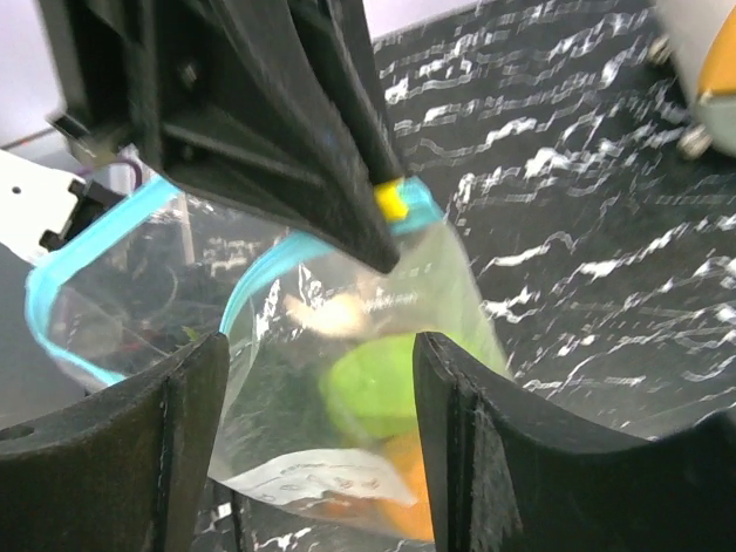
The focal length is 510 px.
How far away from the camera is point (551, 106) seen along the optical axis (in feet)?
1.766

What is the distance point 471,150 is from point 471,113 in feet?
0.170

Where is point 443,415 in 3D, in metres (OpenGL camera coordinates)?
(0.016, -0.029, -0.108)

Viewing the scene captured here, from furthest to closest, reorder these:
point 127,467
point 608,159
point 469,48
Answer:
point 469,48 → point 608,159 → point 127,467

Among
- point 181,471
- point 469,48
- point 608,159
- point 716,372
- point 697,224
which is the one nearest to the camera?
point 181,471

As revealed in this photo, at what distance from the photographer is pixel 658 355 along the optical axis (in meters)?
0.405

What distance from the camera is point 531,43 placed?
58.4 centimetres

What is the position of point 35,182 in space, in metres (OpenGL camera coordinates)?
(-0.245, 0.069, -0.362)

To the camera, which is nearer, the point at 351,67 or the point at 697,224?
the point at 351,67

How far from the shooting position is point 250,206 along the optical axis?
0.158 m

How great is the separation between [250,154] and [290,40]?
0.036m

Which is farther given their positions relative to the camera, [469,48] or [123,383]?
[469,48]

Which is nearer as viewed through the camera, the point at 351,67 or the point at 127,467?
the point at 127,467

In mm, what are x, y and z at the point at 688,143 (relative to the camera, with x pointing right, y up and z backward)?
(292, 121, -473)

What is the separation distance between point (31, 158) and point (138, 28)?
654 millimetres

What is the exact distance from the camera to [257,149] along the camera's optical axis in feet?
0.465

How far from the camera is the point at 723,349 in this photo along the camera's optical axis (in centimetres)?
40.0

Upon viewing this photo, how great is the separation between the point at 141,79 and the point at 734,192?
0.509 metres

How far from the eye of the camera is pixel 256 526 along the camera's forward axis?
389 millimetres

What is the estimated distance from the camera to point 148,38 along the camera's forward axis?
0.114 metres

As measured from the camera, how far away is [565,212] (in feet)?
1.566
